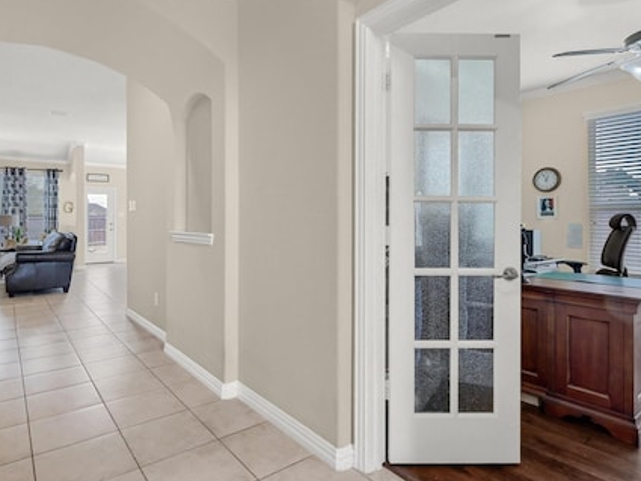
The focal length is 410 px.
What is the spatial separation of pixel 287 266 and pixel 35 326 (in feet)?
11.6

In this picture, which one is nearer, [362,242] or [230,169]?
[362,242]

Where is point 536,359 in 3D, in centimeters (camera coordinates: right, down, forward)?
(134, 74, 279)

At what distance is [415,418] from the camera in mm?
2057

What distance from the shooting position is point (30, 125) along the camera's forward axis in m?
6.81

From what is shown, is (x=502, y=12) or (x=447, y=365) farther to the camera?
(x=502, y=12)

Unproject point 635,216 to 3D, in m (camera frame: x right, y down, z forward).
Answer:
(3.39, -0.27, 4.87)

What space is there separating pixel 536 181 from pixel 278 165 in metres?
4.41

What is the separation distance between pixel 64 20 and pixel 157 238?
208 centimetres

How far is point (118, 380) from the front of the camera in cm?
287

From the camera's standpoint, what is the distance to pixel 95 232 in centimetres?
1018

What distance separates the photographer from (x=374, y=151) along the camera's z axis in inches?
74.8

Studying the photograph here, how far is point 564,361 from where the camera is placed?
8.69 feet

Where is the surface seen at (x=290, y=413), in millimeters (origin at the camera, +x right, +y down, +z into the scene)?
(-175, 932, 2261)

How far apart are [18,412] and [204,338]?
3.84ft

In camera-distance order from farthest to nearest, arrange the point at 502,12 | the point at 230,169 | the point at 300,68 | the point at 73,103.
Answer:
the point at 73,103, the point at 502,12, the point at 230,169, the point at 300,68

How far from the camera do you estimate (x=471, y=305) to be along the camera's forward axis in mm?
2062

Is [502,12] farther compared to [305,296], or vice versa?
[502,12]

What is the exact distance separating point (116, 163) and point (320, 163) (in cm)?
993

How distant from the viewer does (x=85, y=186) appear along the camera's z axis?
31.0ft

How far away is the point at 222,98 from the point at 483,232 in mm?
1749

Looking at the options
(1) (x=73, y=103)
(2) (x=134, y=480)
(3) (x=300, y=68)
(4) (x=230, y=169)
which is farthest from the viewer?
(1) (x=73, y=103)

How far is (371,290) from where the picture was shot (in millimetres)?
1936
